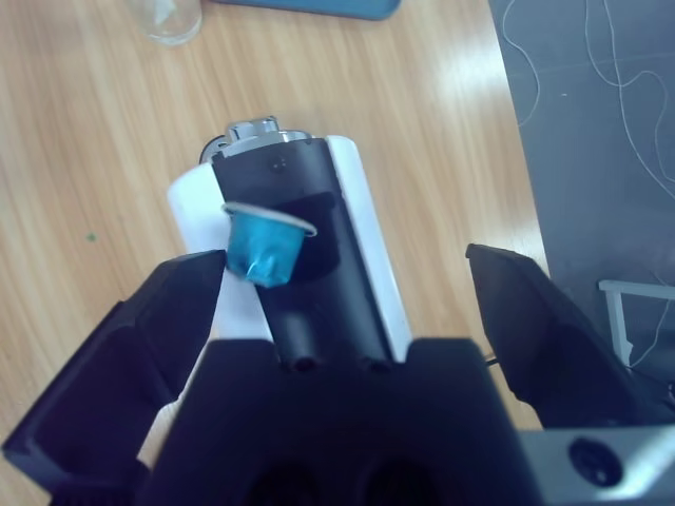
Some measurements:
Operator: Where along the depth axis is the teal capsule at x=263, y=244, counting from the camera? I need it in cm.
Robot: 11
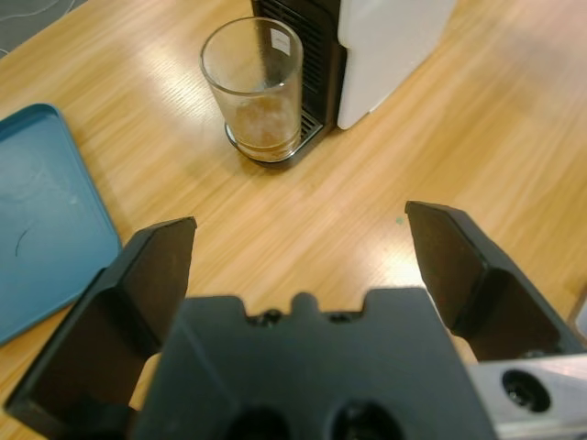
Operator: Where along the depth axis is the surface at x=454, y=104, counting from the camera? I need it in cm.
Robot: 31
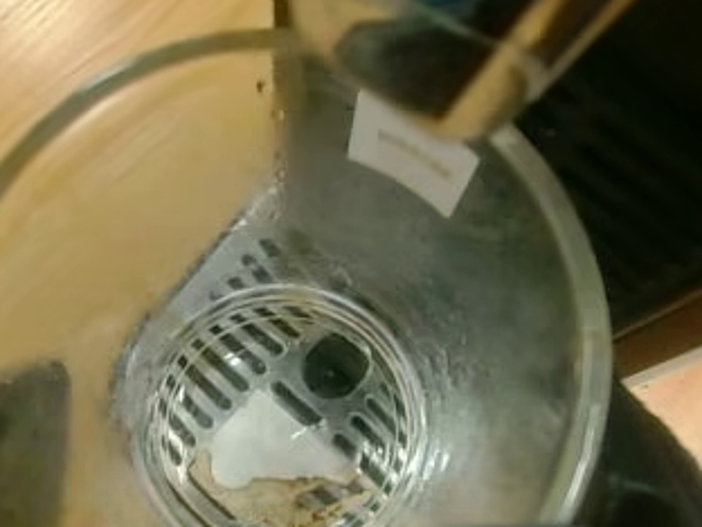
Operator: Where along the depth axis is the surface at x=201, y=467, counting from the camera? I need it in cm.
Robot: 13
